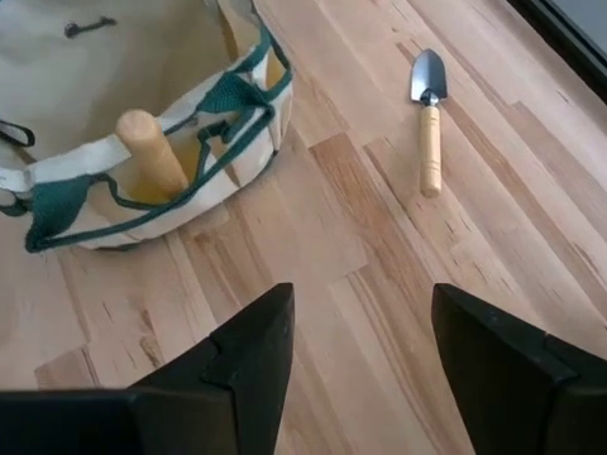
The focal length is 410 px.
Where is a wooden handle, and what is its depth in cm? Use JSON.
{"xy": [139, 133], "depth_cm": 16.9}
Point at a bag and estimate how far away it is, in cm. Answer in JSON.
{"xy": [38, 67], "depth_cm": 26.7}
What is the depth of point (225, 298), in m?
0.322
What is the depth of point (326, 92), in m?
0.395
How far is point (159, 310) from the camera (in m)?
0.318
